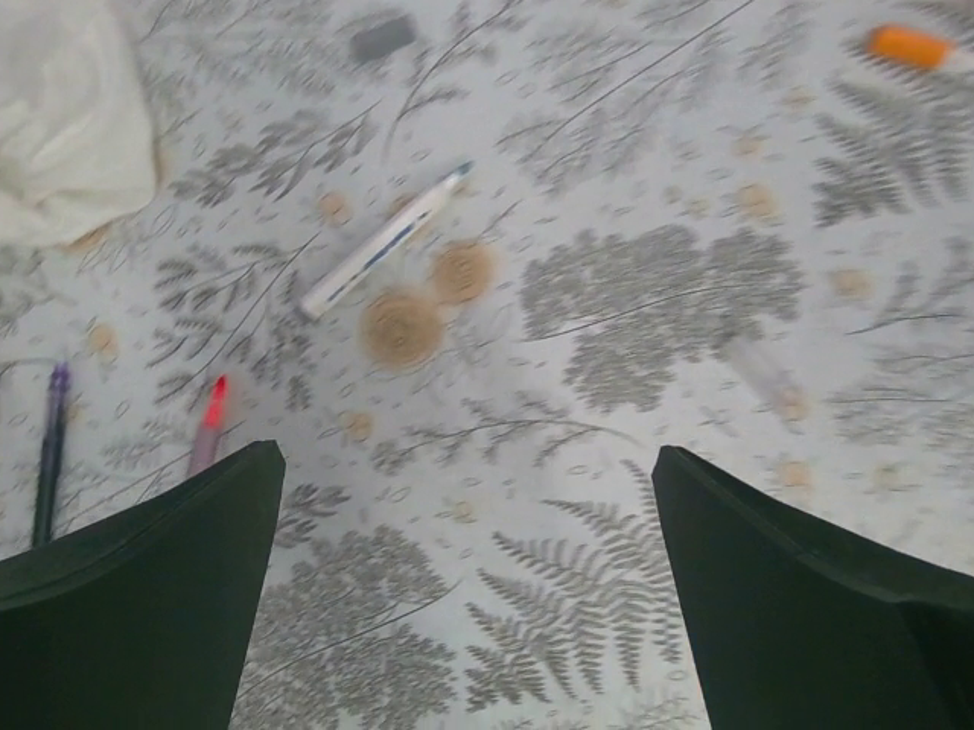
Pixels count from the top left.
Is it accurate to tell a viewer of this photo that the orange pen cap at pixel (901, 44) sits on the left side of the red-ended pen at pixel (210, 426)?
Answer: no
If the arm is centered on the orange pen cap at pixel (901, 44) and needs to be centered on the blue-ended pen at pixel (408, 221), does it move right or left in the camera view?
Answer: left
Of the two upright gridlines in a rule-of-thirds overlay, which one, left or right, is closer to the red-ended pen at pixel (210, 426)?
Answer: left
